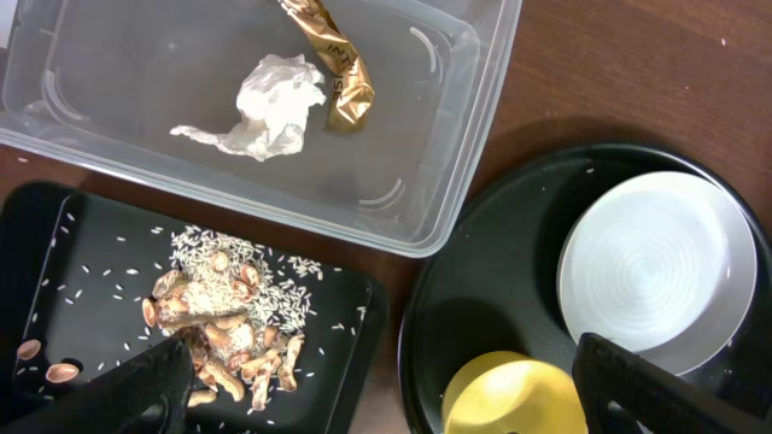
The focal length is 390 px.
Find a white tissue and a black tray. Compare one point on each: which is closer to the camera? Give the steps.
White tissue: at (280, 92), depth ≈ 26.1 cm
Black tray: at (484, 309), depth ≈ 34.7 cm
Compare the depths: 26.1 < 34.7
Closer to the camera: white tissue
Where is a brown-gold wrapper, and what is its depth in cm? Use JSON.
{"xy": [352, 86], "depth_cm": 28.5}
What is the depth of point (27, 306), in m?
0.299
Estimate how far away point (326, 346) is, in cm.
33.3
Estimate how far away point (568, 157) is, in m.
0.337
